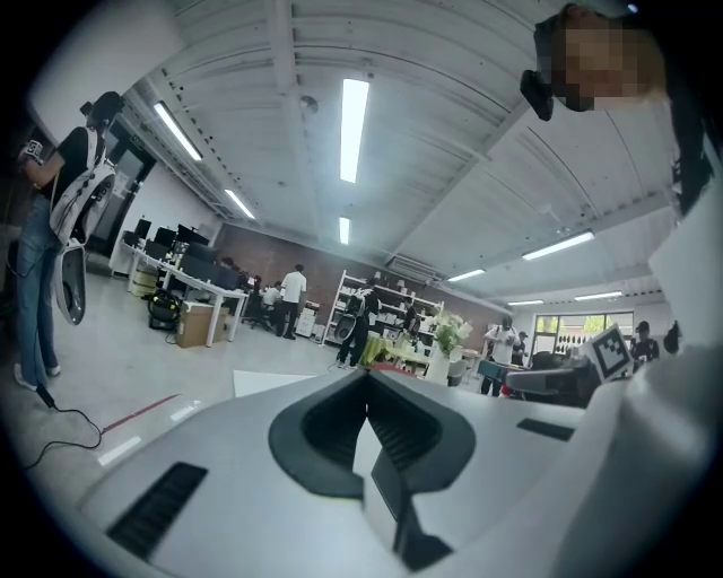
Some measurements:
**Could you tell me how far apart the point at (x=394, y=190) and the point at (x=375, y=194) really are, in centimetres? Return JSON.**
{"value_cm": 35.8}

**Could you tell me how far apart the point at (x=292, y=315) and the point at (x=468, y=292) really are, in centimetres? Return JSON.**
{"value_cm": 489.3}

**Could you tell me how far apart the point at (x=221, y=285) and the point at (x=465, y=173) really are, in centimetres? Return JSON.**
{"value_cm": 324.3}

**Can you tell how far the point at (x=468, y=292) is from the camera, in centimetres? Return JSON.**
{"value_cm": 472.3}

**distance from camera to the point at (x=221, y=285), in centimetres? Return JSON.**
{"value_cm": 184.3}

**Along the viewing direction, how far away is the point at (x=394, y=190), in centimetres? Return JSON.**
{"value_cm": 236.3}

